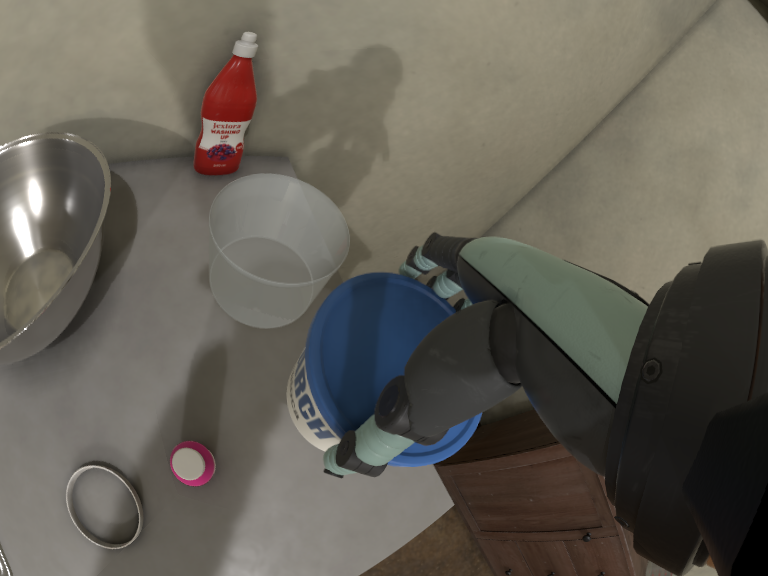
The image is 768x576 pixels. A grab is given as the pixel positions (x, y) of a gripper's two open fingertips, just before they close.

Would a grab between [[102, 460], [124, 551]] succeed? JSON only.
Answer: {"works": true}

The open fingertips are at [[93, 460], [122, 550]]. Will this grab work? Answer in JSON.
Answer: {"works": true}

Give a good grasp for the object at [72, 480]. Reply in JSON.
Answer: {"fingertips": [[86, 461], [128, 549]]}

